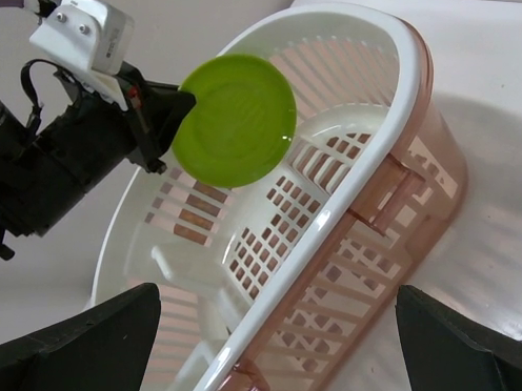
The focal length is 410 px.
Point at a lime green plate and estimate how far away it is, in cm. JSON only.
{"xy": [235, 137], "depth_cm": 47.4}
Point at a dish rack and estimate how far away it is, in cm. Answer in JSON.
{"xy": [269, 301], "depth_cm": 27.4}
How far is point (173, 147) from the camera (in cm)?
45.0
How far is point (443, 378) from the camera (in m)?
0.102
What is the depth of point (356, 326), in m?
0.375
